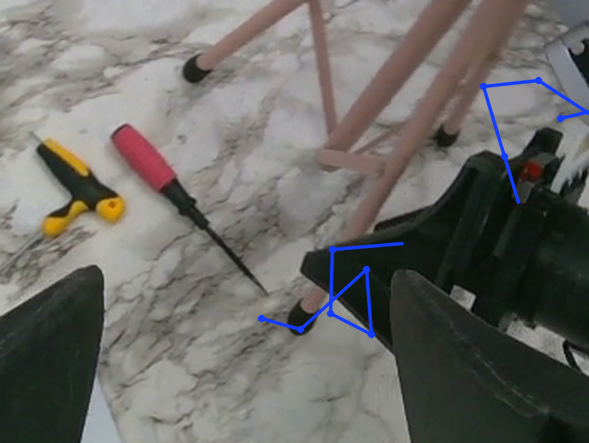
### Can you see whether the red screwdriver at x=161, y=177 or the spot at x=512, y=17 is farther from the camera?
The red screwdriver at x=161, y=177.

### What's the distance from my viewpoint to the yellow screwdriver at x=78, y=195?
45.5 centimetres.

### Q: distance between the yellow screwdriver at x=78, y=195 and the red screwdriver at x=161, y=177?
6.0 centimetres.

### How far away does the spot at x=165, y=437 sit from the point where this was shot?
42.6 centimetres.

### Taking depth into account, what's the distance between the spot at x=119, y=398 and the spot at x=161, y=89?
24.1 centimetres.

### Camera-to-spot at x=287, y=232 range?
51.2 centimetres.

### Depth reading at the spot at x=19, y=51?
49.6 centimetres.

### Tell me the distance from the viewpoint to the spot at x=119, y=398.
42.6 centimetres.

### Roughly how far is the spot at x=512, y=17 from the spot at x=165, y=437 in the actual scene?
32.3 centimetres.

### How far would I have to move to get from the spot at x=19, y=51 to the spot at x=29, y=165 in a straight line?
9.9 centimetres.

